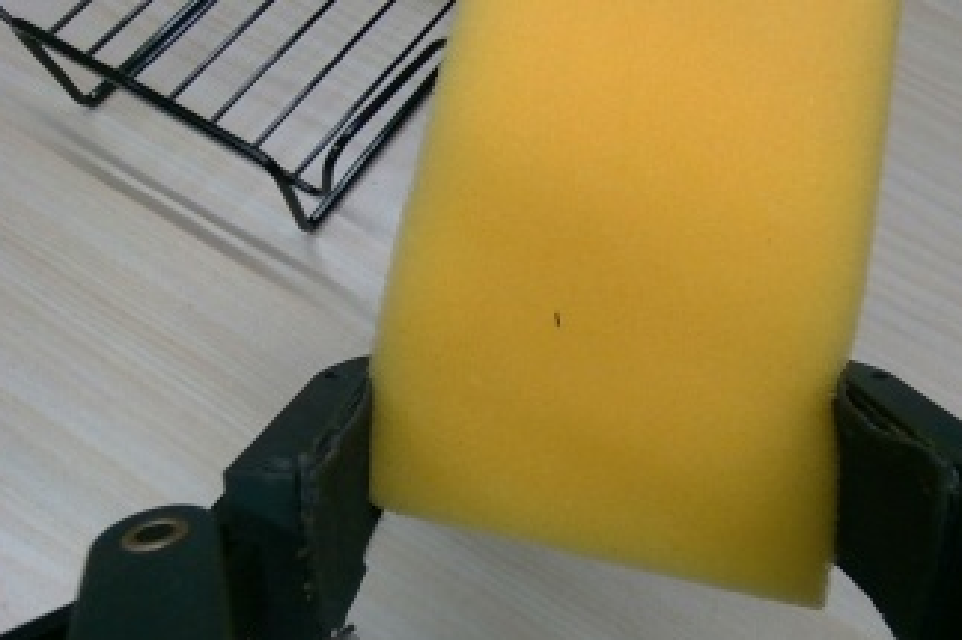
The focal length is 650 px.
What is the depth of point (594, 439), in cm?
8.9
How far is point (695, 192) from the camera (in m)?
0.091
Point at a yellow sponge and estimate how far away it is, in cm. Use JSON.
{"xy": [623, 296], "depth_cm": 9.0}
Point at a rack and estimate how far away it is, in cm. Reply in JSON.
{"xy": [293, 78], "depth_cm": 26.9}
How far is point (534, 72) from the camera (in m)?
0.093
